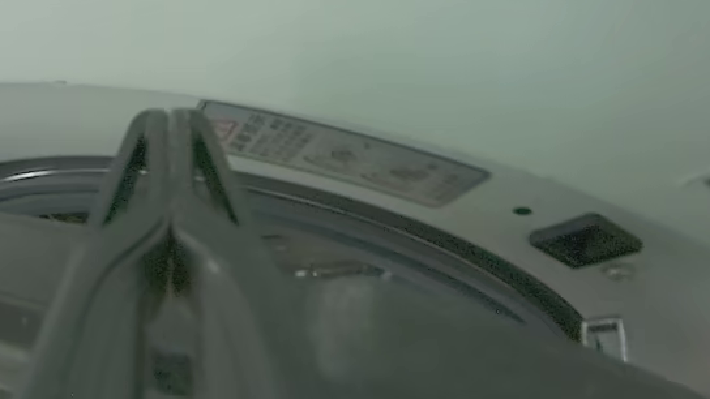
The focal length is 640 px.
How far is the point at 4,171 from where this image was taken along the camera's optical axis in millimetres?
222

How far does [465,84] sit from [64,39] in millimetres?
90

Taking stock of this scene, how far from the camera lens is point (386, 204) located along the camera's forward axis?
21.5 cm

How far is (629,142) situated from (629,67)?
0.03 m

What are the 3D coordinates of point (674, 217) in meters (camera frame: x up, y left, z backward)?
(-0.003, -0.074, -0.183)

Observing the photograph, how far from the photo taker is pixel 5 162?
22.0 cm

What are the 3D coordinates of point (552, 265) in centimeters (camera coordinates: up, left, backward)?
(-1.9, -5.8, -22.8)

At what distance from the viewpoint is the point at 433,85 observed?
148mm

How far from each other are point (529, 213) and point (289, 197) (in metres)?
0.07

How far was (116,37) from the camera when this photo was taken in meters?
0.14

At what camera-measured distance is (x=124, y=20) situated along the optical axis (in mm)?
131

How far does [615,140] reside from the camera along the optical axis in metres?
0.16

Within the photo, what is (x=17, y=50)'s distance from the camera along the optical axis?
140 millimetres

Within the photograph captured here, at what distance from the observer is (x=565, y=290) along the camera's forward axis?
23.3 centimetres

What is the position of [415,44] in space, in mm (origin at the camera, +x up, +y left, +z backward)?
(31, -12, -137)
